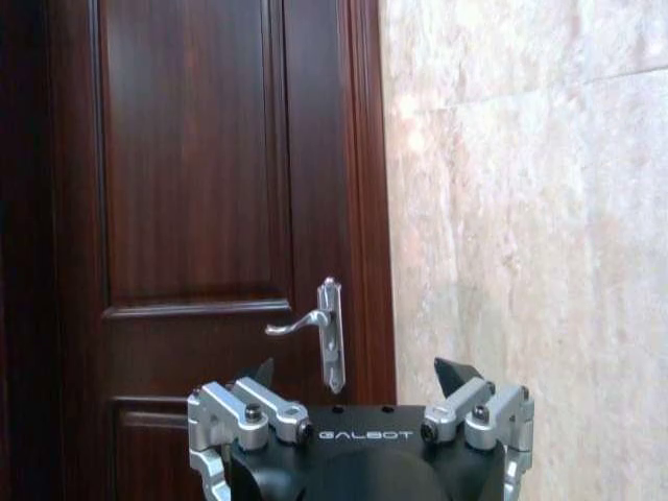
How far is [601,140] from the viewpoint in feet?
1.351

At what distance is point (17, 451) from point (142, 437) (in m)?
0.229

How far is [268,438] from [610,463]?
473 mm

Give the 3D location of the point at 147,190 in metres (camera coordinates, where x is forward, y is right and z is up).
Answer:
(0.700, -0.389, 0.100)

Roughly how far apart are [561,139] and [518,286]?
0.147 m

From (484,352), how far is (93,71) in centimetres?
87.3

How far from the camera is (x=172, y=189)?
684 mm

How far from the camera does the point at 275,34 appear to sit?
0.625 metres

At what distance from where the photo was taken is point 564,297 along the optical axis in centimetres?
42.1

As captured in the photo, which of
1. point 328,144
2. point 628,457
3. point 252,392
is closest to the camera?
point 252,392

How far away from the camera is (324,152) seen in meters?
0.600

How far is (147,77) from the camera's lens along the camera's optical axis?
0.702 metres

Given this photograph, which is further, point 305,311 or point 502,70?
point 305,311

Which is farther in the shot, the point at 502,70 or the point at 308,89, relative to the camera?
the point at 308,89

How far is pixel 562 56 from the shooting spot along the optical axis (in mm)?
423

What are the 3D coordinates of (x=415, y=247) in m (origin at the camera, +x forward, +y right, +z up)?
(0.467, 0.109, 0.008)

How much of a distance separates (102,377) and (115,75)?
1.588 feet

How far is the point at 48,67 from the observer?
75.4cm

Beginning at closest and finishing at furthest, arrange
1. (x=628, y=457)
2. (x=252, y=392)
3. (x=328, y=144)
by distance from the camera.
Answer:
(x=252, y=392) → (x=628, y=457) → (x=328, y=144)

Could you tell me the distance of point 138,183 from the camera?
0.706m

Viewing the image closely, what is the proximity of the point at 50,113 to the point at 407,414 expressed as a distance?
94.6 centimetres

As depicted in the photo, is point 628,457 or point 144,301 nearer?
point 628,457

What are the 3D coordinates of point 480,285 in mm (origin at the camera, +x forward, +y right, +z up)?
(446, 190, -30)
